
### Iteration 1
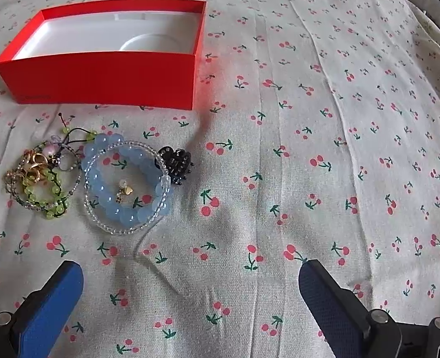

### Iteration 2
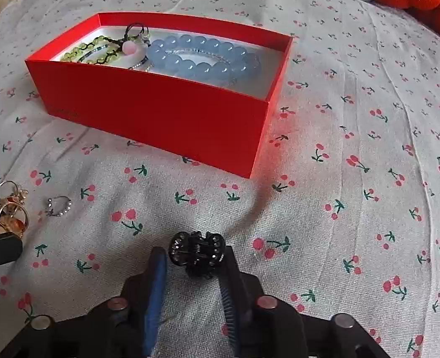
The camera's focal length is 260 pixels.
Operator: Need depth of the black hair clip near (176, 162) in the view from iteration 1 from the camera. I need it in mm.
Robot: 165 mm
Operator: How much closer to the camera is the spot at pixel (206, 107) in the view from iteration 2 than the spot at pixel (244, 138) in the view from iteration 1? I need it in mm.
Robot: 67 mm

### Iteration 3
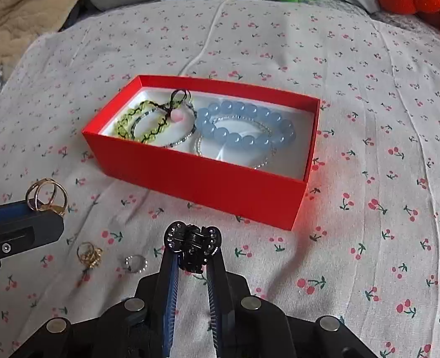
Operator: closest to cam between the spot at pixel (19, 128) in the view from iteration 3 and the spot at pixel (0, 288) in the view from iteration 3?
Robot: the spot at pixel (0, 288) in the view from iteration 3

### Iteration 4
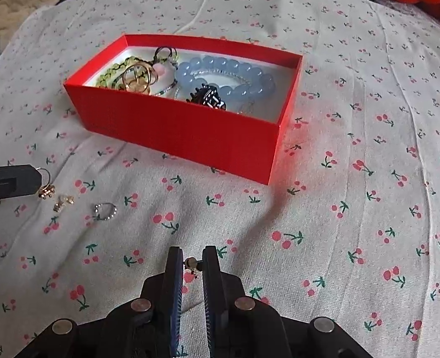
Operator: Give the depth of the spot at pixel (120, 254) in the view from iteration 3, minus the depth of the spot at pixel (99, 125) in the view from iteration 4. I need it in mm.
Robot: -27 mm
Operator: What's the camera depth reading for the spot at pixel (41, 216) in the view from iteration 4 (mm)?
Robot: 165 mm
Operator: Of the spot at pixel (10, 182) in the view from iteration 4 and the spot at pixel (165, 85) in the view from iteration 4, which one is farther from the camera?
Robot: the spot at pixel (165, 85) in the view from iteration 4
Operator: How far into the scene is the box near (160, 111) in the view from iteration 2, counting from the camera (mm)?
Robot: 135 mm
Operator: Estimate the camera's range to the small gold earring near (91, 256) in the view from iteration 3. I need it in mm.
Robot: 177 mm
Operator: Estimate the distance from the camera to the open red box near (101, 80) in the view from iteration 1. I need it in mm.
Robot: 171 mm
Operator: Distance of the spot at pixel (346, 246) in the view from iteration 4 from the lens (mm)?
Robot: 142 mm
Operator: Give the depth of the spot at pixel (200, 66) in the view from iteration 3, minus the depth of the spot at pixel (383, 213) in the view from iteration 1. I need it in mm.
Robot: 144 mm
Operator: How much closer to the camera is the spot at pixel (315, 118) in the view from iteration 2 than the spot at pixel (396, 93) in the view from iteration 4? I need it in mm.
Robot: 47 mm
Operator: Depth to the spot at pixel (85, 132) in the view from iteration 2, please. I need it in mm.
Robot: 167 mm
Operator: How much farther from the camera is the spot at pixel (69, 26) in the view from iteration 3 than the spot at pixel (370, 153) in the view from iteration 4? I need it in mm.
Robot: 502 mm
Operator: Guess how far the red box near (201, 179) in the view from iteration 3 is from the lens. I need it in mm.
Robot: 175 mm
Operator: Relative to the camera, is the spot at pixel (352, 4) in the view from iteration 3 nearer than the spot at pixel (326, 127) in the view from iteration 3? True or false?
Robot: false
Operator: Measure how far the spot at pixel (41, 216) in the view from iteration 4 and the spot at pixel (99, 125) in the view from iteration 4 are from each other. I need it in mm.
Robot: 94 mm
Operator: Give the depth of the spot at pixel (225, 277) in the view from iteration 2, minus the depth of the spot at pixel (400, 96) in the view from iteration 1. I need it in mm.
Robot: -148 mm
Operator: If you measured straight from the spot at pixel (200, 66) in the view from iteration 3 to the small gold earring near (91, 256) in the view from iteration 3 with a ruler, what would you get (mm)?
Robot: 268 mm
